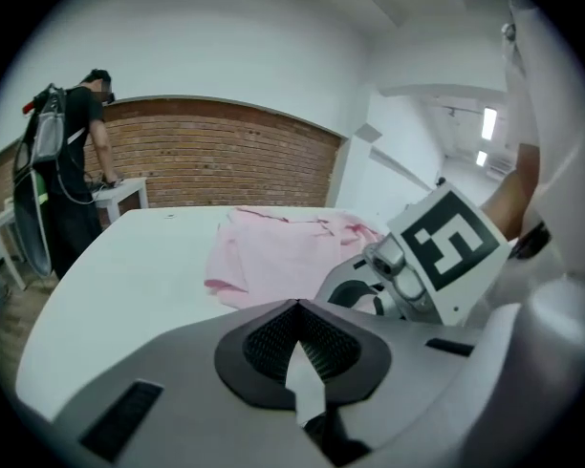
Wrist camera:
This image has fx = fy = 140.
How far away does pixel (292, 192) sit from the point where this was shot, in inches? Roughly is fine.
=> 67in
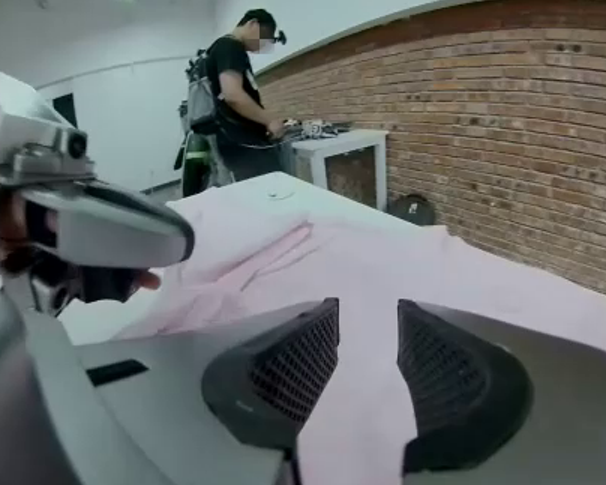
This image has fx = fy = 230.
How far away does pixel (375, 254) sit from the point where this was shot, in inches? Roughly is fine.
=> 10in
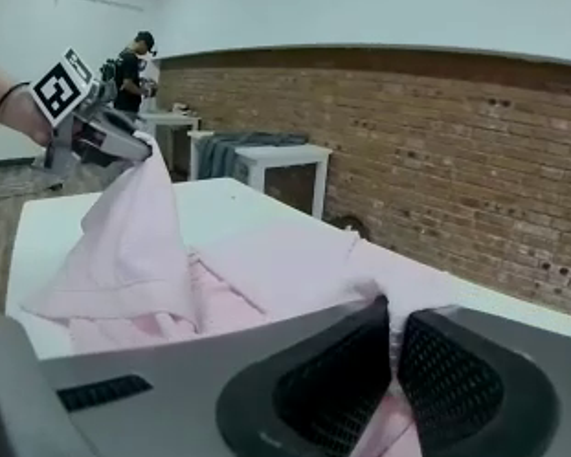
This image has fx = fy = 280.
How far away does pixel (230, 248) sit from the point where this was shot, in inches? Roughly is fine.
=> 21in
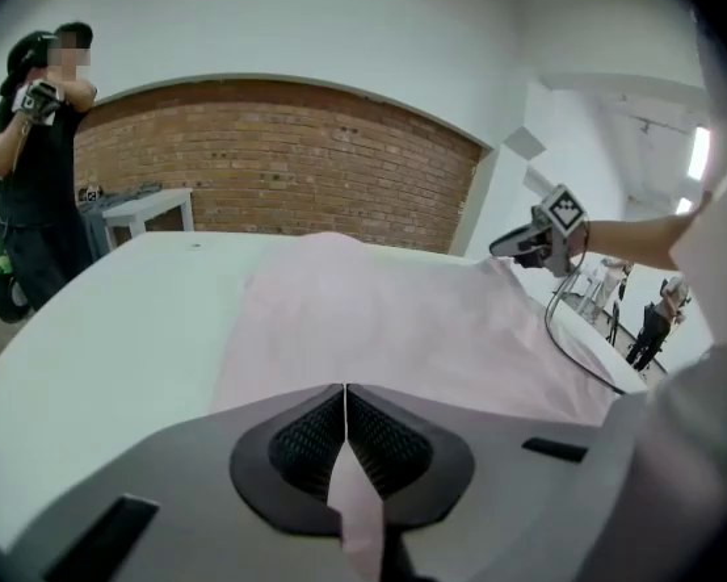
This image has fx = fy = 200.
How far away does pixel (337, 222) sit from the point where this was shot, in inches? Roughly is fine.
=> 54in
